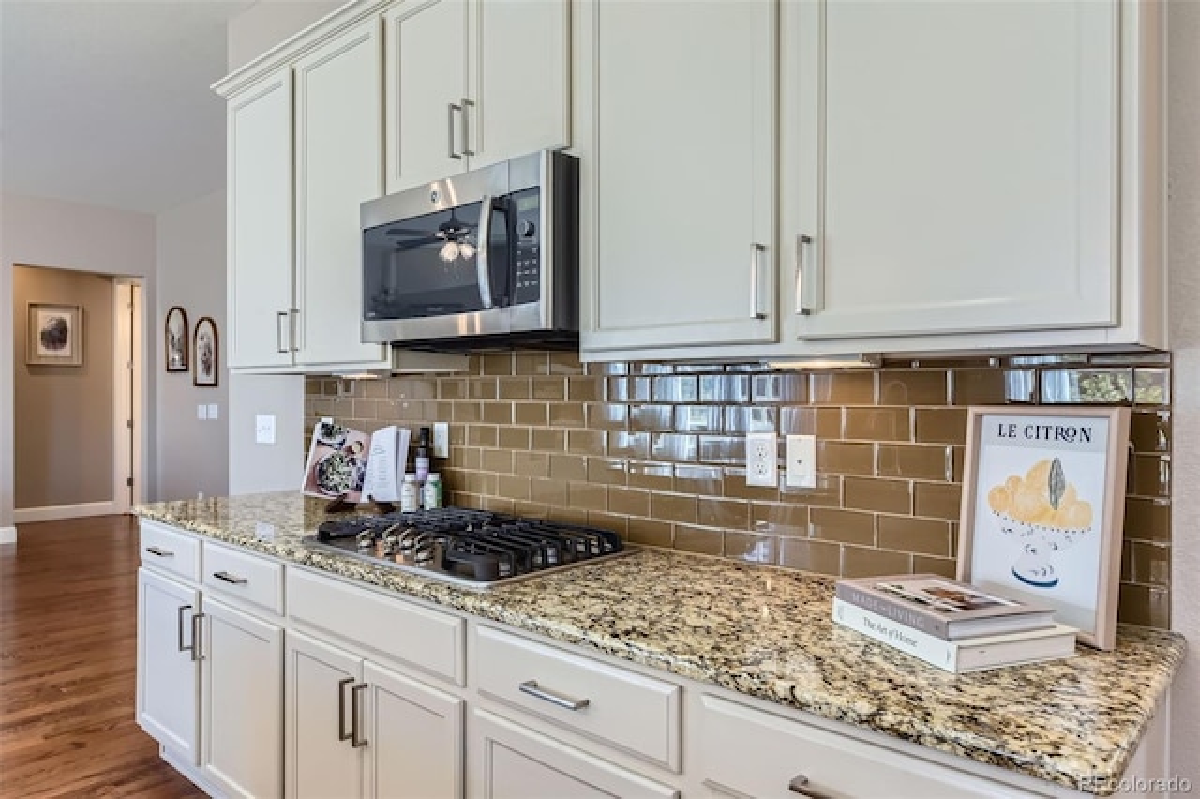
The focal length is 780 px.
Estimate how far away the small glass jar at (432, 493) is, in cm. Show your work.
Edge pixels: (431, 472), (431, 509)
Actual size ≈ 11.5 cm
Size in the image = 509 − 472 = 37 px
Depth = focal length × actual size ÷ size in the image = 780 × 11.5 ÷ 37 = 242.4 cm
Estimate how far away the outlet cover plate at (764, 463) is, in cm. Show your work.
Edge pixels: (761, 432), (762, 487)
Actual size ≈ 12.1 cm
Size in the image = √((762 − 761)² + (487 − 432)²) = 55 px
Depth = focal length × actual size ÷ size in the image = 780 × 12.1 ÷ 55 = 171.6 cm
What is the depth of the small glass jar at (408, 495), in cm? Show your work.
Edge pixels: (410, 472), (409, 512)
Actual size ≈ 12.5 cm
Size in the image = √((410 − 409)² + (512 − 472)²) = 40 px
Depth = focal length × actual size ÷ size in the image = 780 × 12.5 ÷ 40 = 243.8 cm
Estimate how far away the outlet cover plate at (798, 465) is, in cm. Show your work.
Edge pixels: (800, 434), (800, 488)
Actual size ≈ 11.5 cm
Size in the image = 488 − 434 = 54 px
Depth = focal length × actual size ÷ size in the image = 780 × 11.5 ÷ 54 = 166.1 cm
